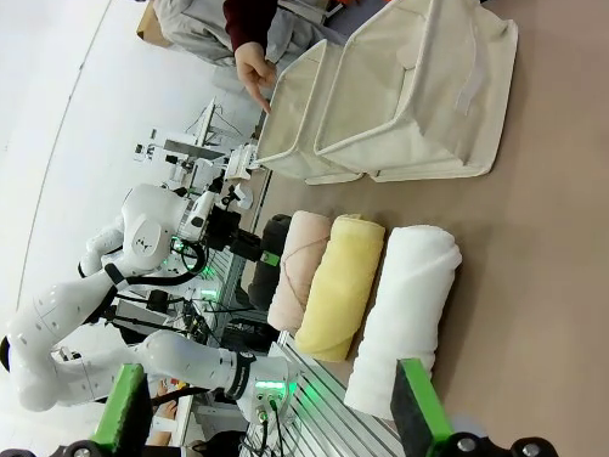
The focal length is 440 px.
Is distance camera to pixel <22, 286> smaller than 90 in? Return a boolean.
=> false
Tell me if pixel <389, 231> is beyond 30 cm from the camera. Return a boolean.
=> true
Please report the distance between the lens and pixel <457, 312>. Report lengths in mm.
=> 467 mm
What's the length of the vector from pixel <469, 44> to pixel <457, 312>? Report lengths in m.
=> 0.307 m
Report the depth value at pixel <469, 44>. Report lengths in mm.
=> 458 mm
